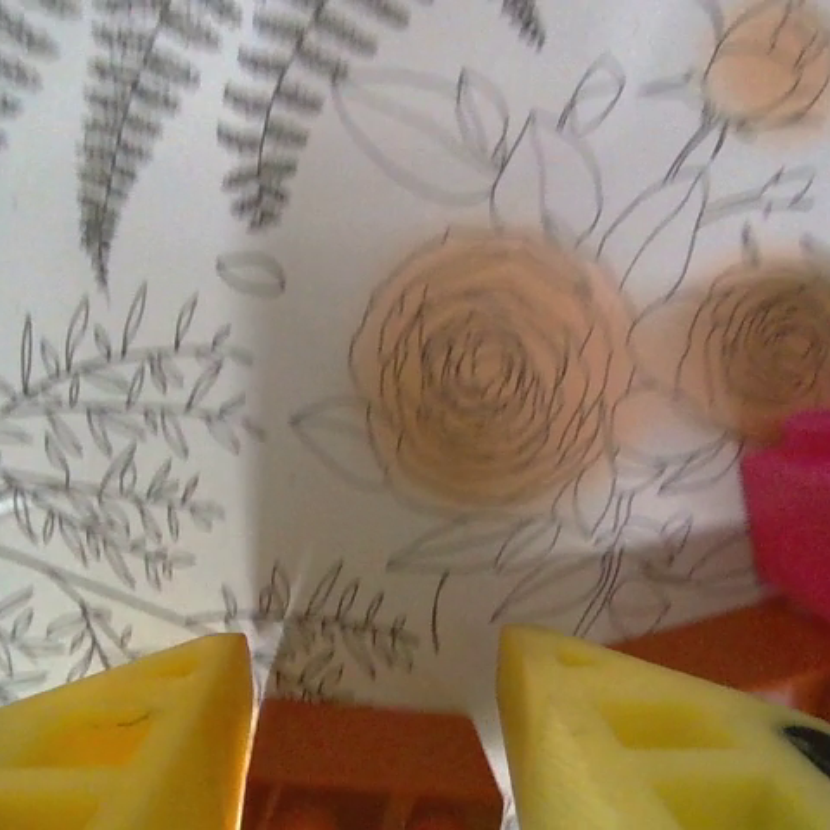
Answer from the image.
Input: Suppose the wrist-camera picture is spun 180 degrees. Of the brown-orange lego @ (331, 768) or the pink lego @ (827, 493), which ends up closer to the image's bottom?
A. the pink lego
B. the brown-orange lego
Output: A
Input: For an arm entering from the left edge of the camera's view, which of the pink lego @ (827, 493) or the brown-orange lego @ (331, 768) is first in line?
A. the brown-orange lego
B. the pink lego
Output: A
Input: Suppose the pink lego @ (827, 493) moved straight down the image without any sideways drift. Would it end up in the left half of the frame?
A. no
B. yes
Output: A
